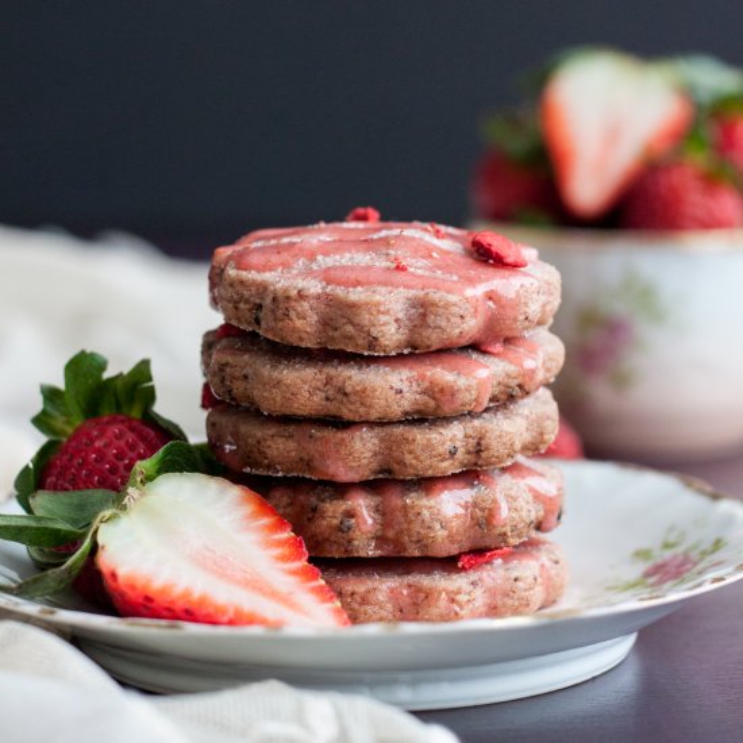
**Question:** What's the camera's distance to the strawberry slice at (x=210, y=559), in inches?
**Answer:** The camera is 13.2 inches from the strawberry slice at (x=210, y=559).

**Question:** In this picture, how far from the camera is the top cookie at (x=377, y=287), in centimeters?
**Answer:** The camera is 34.1 centimeters from the top cookie at (x=377, y=287).

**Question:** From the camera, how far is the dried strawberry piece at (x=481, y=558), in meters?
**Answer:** 0.355 meters from the camera.

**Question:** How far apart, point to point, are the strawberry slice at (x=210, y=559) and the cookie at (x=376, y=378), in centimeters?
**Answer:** Best guess: 3.7 centimeters.

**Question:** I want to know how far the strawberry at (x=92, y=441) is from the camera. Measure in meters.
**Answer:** The depth is 0.370 meters.

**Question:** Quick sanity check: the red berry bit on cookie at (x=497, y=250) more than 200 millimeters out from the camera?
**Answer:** yes

